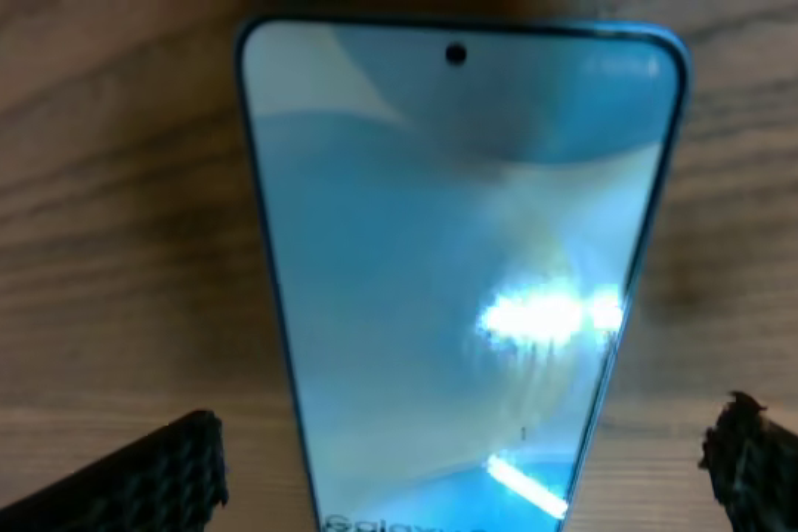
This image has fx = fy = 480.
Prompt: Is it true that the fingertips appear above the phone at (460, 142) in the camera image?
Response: no

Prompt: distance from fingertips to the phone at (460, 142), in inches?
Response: 2.2

